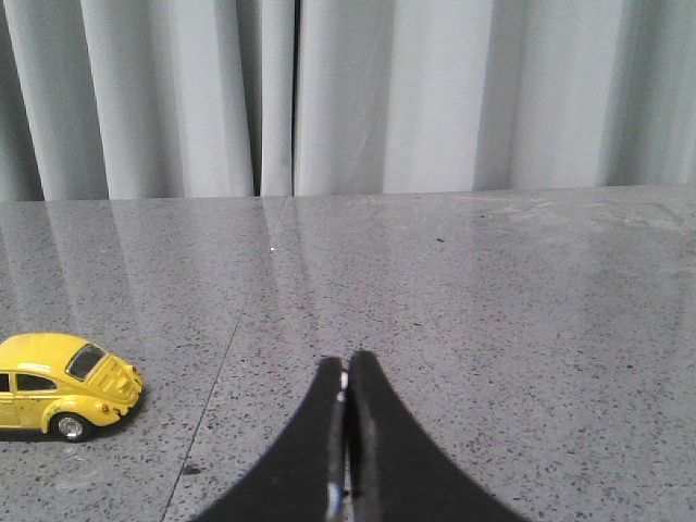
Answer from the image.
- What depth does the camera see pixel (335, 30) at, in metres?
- 0.632 metres
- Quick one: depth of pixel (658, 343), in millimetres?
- 335 millimetres
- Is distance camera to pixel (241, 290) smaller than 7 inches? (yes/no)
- no
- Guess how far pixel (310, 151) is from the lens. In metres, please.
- 0.682 metres
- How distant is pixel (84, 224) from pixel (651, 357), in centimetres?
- 55.0 centimetres
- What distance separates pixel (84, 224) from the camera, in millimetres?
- 594 millimetres
